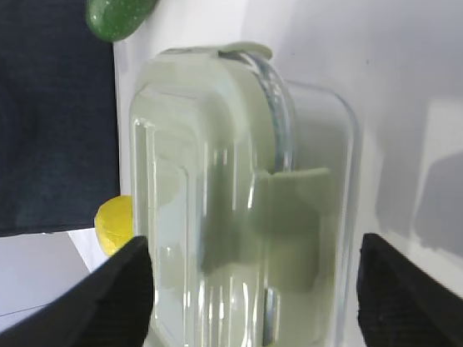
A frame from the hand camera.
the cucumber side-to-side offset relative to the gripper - left 9 centimeters
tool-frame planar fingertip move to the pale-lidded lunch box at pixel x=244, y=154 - left 0 centimeters, up 4 centimeters
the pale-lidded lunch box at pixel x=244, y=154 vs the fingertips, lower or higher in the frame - higher
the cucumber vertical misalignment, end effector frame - up 6 centimeters
